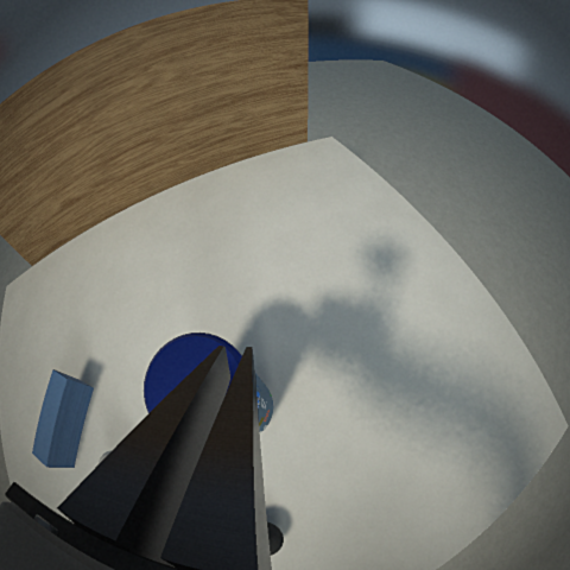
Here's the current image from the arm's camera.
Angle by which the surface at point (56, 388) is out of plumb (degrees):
89 degrees
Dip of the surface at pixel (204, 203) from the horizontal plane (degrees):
0 degrees
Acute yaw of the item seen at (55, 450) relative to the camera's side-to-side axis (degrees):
78 degrees
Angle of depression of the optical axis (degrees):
59 degrees
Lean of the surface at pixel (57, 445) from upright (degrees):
0 degrees
